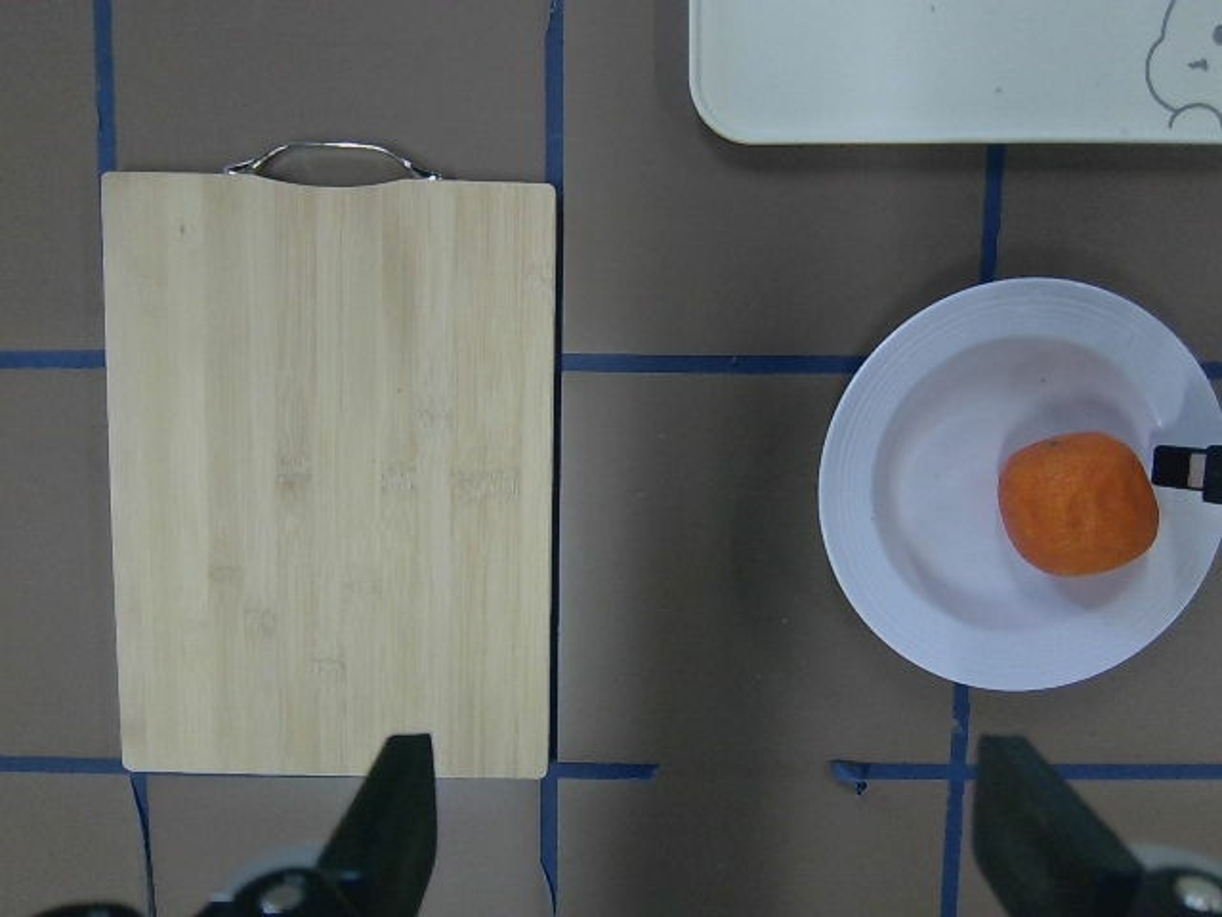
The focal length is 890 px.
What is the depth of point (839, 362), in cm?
49.7
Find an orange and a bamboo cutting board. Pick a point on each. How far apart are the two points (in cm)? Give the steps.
Orange: pixel (1075, 495), depth ≈ 43.8 cm
Bamboo cutting board: pixel (333, 354), depth ≈ 48.2 cm
Gap in the image plane ≈ 38.9 cm
Depth gap = 48.2 - 43.8 = 4.4 cm
Total distance = √(gap in the image plane² + depth gap²) = √(38.9² + 4.4²) = 39.1 cm
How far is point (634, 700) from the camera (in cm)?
51.5
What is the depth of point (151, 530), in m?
0.493
